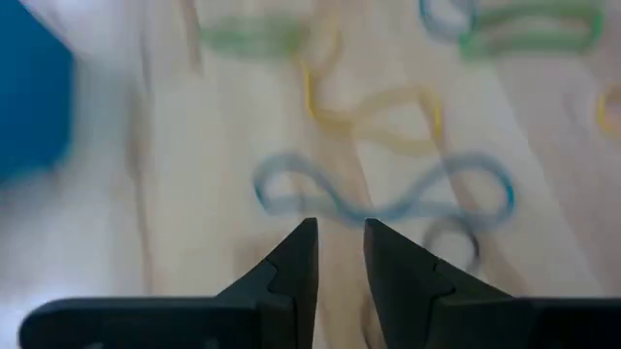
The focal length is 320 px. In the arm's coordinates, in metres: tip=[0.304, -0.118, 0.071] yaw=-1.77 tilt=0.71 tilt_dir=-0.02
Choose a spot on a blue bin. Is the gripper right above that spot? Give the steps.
Blue bin: at (35, 57)
Going straight down, the gripper lands at: (351, 253)
Offset right in the picture ≈ -0.212 m
Offset up in the picture ≈ 0.136 m
Picture right, in the arm's axes = (cos(yaw), sin(yaw)) = (cos(-1.77), sin(-1.77)) = (-0.198, -0.980)
Picture up, in the arm's axes = (-sin(yaw), cos(yaw)) = (0.980, -0.198)
Move = offset right × picture right + offset up × picture up = -0.212 × (-0.198, -0.980) + 0.136 × (0.980, -0.198) = (0.175, 0.181) m
New position = tip + move = (0.304, -0.118) + (0.175, 0.181) = (0.479, 0.063) m
Distance to move = √(0.175² + 0.181²) = 0.252 m
Lined up (within 0.02 m)? 0.252 ≥ 0.02, so no
